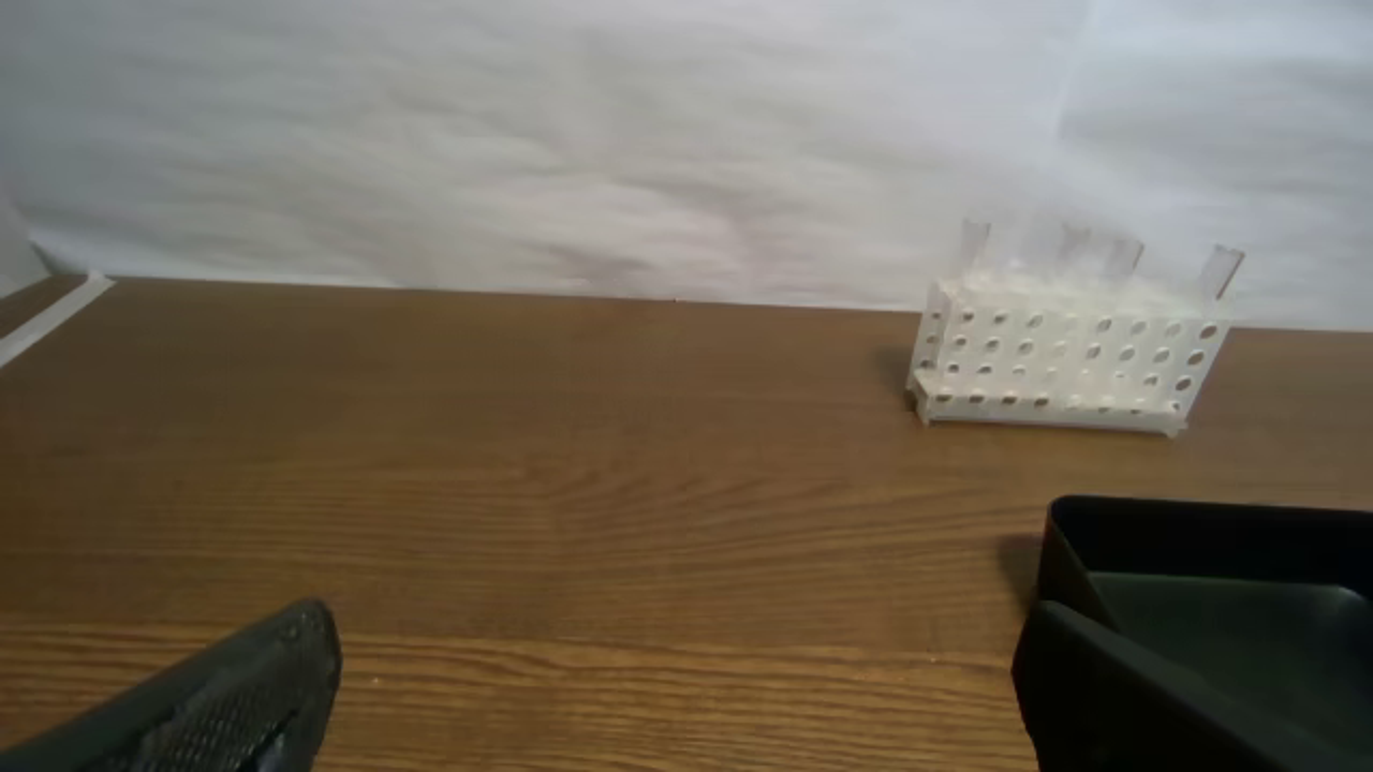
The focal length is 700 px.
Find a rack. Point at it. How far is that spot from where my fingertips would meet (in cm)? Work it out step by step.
Where the fingertips would meet: at (674, 644), depth ≈ 9.7 cm
Rack: at (1073, 350), depth ≈ 43.8 cm
Ahead = object depth − fingertip depth = 43.8 − 9.7 = 34.1 cm
Right of the fingertips ≈ 25.3 cm
Down from the fingertips ≈ -6.0 cm
Total distance = √(ahead² + right² + down²) = √(34.1² + 25.3² + (-6.0)²) = 42.9 cm
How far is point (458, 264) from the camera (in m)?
0.623
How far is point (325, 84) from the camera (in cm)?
55.1
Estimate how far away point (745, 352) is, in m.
0.552
